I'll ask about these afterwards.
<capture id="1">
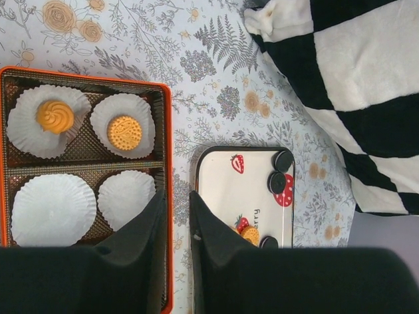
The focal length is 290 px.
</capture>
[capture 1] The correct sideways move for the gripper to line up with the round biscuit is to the left.
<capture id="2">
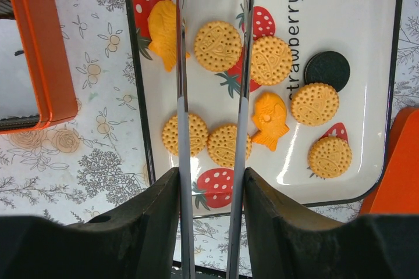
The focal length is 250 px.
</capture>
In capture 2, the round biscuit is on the right.
